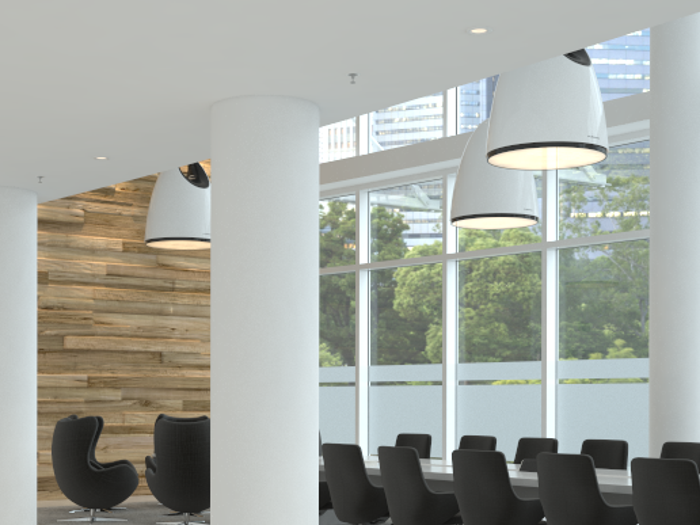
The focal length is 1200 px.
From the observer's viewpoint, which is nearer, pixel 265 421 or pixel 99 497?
pixel 265 421

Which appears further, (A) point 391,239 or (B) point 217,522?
(A) point 391,239

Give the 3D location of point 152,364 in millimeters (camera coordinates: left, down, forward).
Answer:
(2743, 1408, 16591)

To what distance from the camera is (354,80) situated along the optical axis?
22.4 feet

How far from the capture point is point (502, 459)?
844 cm

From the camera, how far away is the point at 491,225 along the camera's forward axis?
1233 cm

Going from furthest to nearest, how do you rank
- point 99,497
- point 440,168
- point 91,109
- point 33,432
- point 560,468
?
point 440,168 → point 99,497 → point 33,432 → point 560,468 → point 91,109

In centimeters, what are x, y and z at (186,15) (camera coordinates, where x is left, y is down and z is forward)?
(76, -113, 569)

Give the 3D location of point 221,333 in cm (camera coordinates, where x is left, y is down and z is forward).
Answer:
(76, 42, 708)

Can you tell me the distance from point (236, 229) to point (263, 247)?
197 millimetres

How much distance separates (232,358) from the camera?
7.01m

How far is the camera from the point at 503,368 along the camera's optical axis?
14.9 metres

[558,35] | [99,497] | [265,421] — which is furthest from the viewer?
[99,497]

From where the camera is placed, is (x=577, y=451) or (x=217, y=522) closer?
(x=217, y=522)

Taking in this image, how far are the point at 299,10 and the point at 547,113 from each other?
3.36 metres

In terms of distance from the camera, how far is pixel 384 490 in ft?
30.9

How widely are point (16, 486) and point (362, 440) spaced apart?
24.0 ft

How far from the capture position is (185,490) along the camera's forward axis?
471 inches

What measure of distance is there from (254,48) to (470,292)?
956cm

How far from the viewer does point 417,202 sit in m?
16.2

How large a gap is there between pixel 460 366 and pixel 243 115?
8.83 m

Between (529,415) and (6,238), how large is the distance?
712 centimetres

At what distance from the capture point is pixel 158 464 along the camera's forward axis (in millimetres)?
12031
